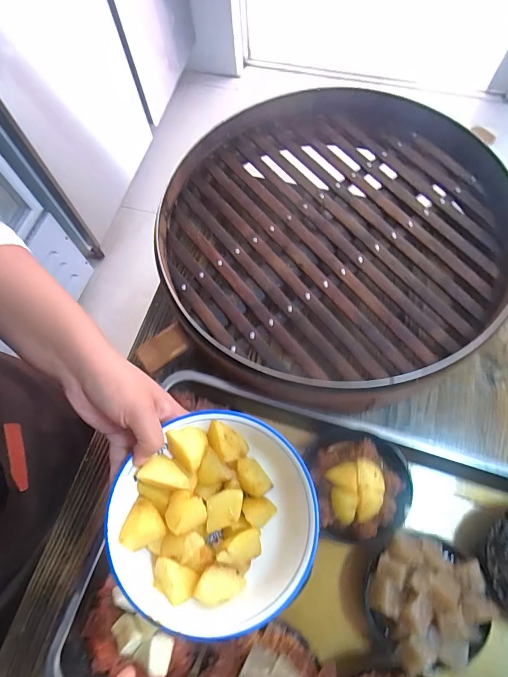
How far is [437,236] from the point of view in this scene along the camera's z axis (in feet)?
1.83

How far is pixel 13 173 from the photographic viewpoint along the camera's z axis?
1046mm

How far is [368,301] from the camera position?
1.708 ft

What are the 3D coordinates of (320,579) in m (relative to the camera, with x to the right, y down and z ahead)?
(0.086, 0.313, 0.434)

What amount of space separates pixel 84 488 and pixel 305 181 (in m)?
0.58

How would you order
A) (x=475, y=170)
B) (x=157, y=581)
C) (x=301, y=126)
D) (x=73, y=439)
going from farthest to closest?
(x=301, y=126) > (x=475, y=170) > (x=73, y=439) > (x=157, y=581)

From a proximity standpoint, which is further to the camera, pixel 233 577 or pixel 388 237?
pixel 388 237

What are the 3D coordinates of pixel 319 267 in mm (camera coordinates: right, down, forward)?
(94, -98, 536)

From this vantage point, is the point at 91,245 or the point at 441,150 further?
the point at 91,245

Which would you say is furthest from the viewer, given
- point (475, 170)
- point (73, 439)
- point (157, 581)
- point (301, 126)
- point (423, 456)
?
point (301, 126)

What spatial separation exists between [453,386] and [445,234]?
0.23 metres

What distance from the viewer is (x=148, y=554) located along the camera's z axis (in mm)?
271

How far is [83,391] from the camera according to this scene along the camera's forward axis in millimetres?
277

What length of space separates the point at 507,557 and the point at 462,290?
1.104 ft

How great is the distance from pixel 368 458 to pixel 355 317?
19.2 centimetres

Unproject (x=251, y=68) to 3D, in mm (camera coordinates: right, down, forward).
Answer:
(-14, -1457, 2178)

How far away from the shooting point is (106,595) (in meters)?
0.38

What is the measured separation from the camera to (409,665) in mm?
336

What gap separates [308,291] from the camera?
52.1 centimetres

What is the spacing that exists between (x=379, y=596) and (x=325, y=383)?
24.2cm

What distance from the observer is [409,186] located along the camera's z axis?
1.985 ft

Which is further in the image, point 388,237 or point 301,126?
point 301,126

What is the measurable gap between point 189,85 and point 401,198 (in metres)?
2.09
